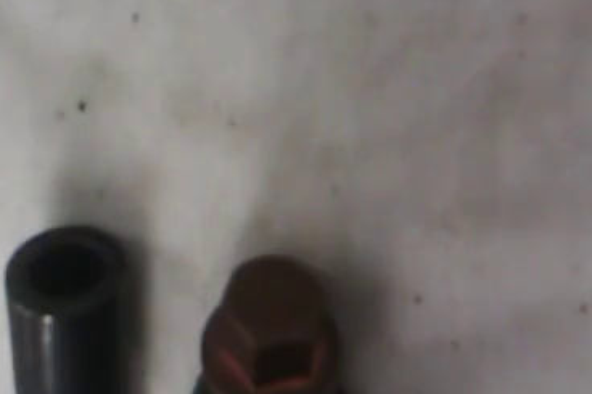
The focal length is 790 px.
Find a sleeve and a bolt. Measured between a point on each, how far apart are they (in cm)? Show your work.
Sleeve: pixel (71, 373), depth ≈ 9.3 cm
Bolt: pixel (272, 352), depth ≈ 8.5 cm
Gap across the image ≈ 2.4 cm
Depth gap = 9.3 - 8.5 = 0.8 cm
Total distance = √(gap across the image² + depth gap²) = √(2.4² + 0.8²) = 2.5 cm
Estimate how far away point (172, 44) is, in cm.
9.0
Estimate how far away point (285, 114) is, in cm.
9.1
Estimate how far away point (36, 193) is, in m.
0.103
